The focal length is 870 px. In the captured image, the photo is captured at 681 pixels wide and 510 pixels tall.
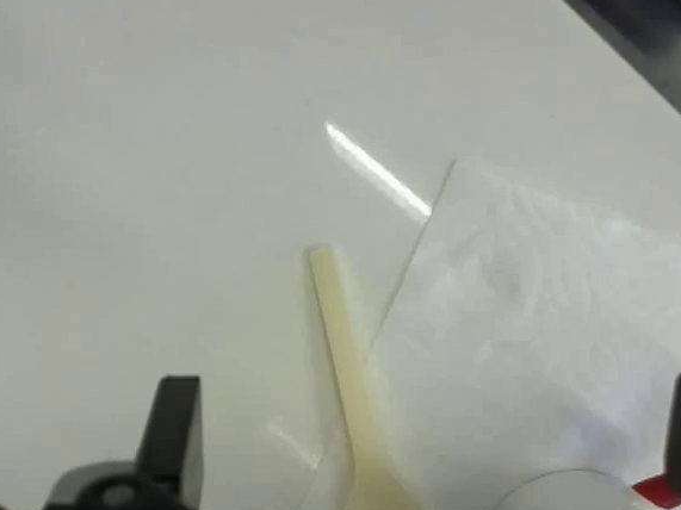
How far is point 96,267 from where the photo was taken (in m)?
0.315

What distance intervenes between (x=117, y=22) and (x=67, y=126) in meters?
0.040

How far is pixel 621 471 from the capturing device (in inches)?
14.05

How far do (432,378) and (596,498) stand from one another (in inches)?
3.07

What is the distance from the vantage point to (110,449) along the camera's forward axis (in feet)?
1.128

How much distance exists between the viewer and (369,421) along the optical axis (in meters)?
0.344

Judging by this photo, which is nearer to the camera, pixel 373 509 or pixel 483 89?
pixel 483 89

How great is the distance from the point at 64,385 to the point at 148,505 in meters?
0.238

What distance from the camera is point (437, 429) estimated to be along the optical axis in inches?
13.64

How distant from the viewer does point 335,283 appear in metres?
0.321

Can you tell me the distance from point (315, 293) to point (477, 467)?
10.1cm

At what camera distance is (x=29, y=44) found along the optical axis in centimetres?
28.4

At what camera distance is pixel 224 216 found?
1.020 feet

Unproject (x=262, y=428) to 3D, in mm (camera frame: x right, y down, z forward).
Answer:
(-31, 69, 343)

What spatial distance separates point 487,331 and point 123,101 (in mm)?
156

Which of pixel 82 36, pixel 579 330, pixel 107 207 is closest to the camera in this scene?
pixel 82 36

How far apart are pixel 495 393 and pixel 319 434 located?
0.071 metres

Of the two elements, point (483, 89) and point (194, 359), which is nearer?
point (483, 89)

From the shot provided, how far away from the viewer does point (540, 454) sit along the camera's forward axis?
0.352 meters

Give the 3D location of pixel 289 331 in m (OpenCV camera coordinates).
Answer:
(-0.020, 0.029, 0.329)

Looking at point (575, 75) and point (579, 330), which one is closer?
point (575, 75)

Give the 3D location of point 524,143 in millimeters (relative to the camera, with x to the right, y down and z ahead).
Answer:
(62, -38, 306)

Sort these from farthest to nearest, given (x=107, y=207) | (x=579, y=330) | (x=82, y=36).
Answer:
(x=579, y=330)
(x=107, y=207)
(x=82, y=36)
